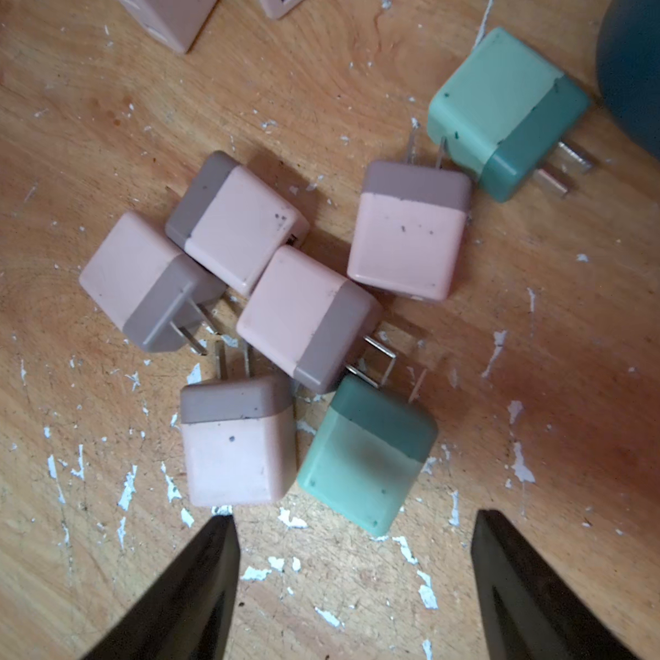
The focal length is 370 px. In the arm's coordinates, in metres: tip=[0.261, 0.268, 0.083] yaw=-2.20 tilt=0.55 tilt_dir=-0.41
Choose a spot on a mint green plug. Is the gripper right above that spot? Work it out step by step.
Mint green plug: at (504, 111)
Spot straight below the gripper: (372, 472)
Gap right in the image ≈ 0.050 m
Gap up in the image ≈ 0.129 m
Image right, in the arm's axes = (cos(yaw), sin(yaw)) = (cos(-2.20), sin(-2.20)) = (-0.589, -0.808)
Image up, in the arm's axes = (-sin(yaw), cos(yaw)) = (0.808, -0.589)
Move = gap right × image right + gap up × image up = 0.050 × (-0.589, -0.808) + 0.129 × (0.808, -0.589) = (0.075, -0.116) m
Target = tip + move = (0.261, 0.268) + (0.075, -0.116) = (0.336, 0.152) m
Distance to move = √(0.075² + (-0.116)²) = 0.138 m
Lined up (within 0.02 m)? 0.138 ≥ 0.02, so no
